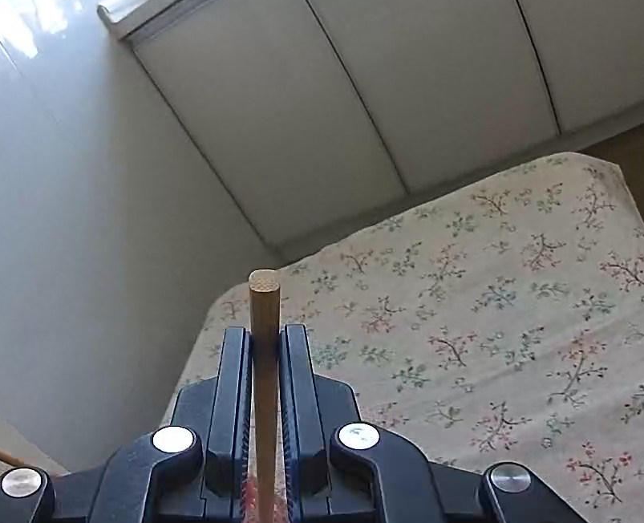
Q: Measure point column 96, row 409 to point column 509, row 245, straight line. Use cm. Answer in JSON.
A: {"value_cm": 60.1}
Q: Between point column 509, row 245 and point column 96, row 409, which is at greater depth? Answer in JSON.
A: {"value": "point column 96, row 409"}
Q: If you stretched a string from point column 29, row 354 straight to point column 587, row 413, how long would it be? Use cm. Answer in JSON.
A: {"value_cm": 64.3}
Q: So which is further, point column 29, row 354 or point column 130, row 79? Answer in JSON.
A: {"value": "point column 130, row 79"}
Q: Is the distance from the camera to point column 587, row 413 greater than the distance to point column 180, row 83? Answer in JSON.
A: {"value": false}
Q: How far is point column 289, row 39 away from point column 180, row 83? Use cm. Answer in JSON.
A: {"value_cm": 27.6}
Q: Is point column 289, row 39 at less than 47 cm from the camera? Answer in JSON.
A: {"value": false}
